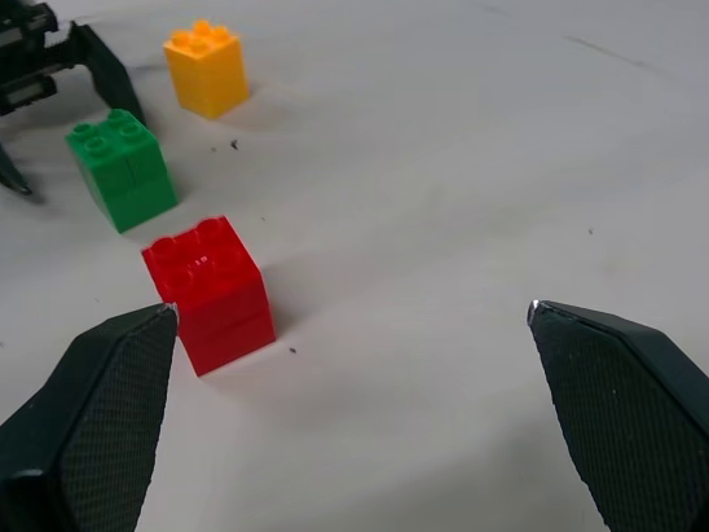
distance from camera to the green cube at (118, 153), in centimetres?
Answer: 20.8 centimetres
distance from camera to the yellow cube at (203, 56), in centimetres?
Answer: 26.4 centimetres
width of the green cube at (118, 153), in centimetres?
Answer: 3.3 centimetres
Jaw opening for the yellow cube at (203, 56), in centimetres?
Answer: 4.0 centimetres
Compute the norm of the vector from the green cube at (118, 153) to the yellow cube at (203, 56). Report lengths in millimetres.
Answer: 87 millimetres
